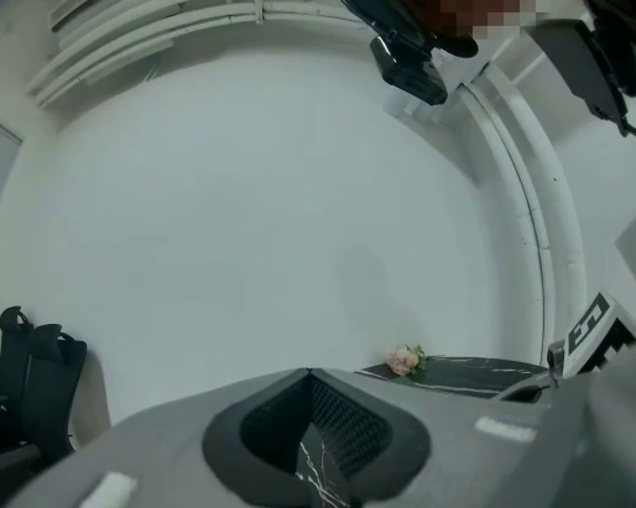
**Quick one: the point at <142, 236> or the point at <188, 125>, which is farther out from the camera?**
point at <188, 125>

**Find the difference in distance from the camera, the point at <232, 188> versus the point at <223, 312>. In cm, please. Digits only.**
9.3

**Distance of the point at <230, 215> from the lens (cm)? Digits only.**
62.7

**Give me the depth of the point at <297, 139>. In cm, please. Digits only.**
74.8

**depth of the point at <415, 139>
In cm, please. Digits only.**
89.4

**Find the real distance, not the image one, between the point at <415, 139> and the point at <142, 236>. In cm, please. Digits only.**
134.8

